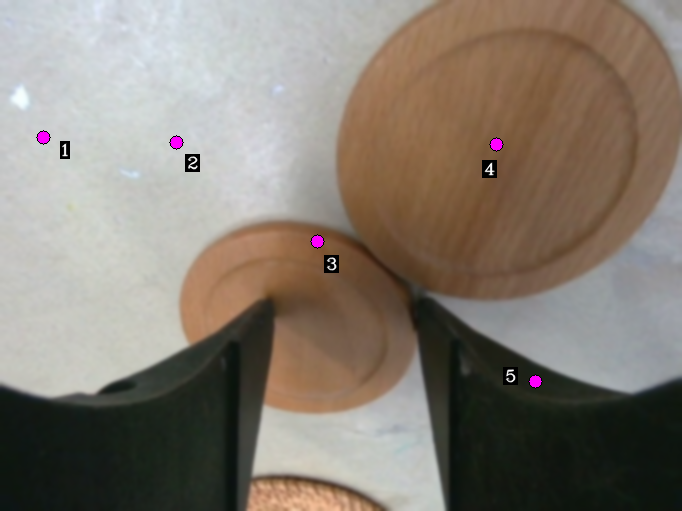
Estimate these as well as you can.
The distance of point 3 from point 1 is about 4 in.
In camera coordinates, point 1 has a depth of 5 in.
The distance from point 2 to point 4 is 4 in.
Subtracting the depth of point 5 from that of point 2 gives 2 in.
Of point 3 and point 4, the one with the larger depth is point 3.
